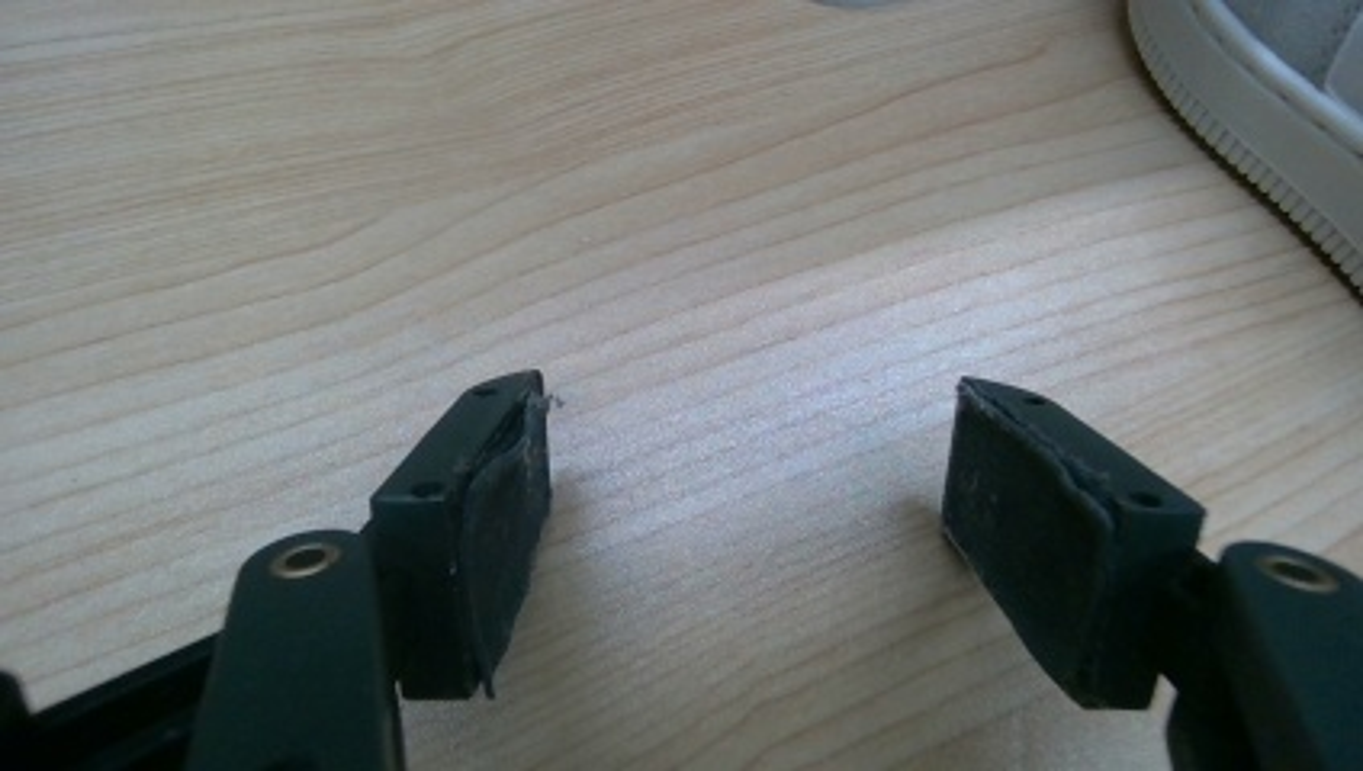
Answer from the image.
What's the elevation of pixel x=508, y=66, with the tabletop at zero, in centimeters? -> Approx. 0.0 cm
